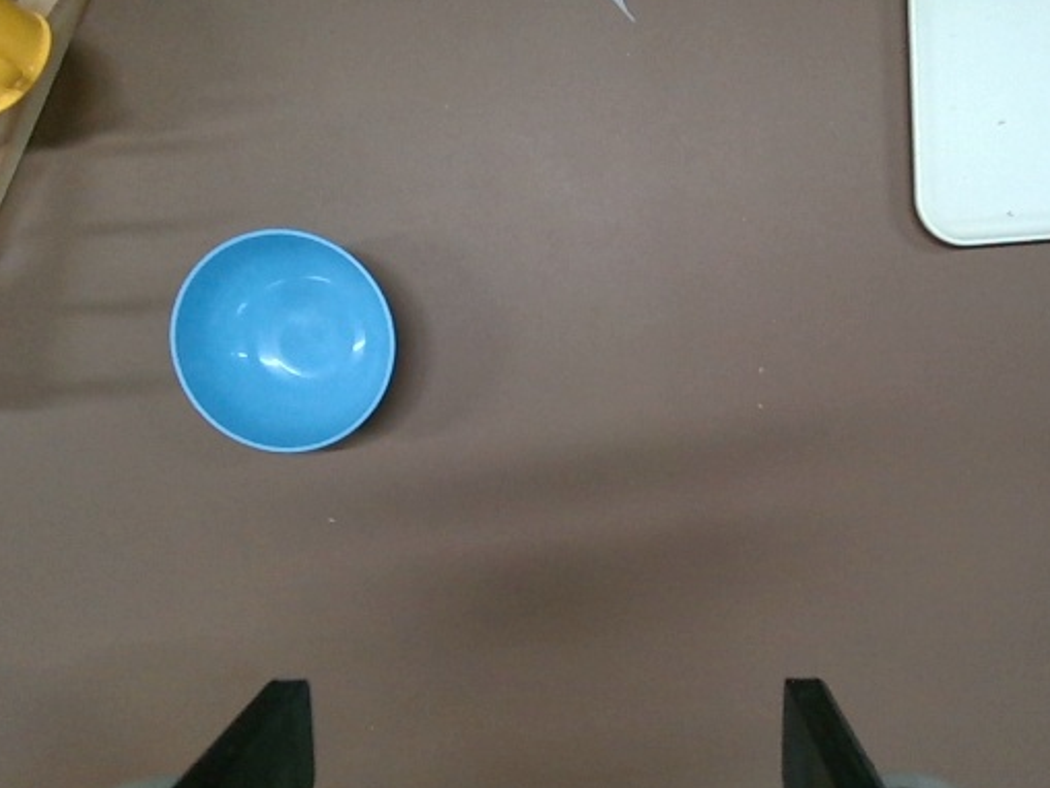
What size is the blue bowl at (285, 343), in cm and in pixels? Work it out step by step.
True span ≈ 13.5 cm
Edge pixels: (282, 230), (282, 450)
Span in pixels = 450 - 230 = 220 px
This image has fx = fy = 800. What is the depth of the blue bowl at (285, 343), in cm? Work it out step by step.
Distance = focal length × true span / span in pixels = 800 × 13.5 / 220 = 49.1 cm
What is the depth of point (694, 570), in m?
0.555
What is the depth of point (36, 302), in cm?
52.3
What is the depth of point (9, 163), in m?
0.504
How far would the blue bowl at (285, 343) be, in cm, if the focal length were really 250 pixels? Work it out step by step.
Distance = focal length × true span / span in pixels = 250 × 13.5 / 220 = 15.3 cm
